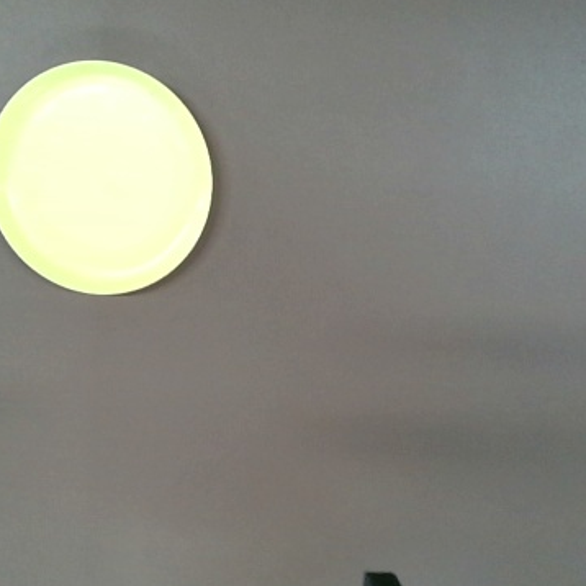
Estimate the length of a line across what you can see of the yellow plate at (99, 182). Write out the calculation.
Actual size ≈ 18.5 cm
Edge pixels: (99, 61), (99, 293)
Apparent size = 293 - 61 = 232 px
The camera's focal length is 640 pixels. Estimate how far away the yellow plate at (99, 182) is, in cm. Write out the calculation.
Depth = focal length · actual size / apparent size = 640 · 18.5 / 232 = 51.0 cm
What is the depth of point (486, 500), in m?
0.609
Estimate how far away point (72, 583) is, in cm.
64.3
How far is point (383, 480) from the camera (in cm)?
60.4
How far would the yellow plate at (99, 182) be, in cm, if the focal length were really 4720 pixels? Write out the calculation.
Depth = focal length · actual size / apparent size = 4720 · 18.5 / 232 = 376.4 cm
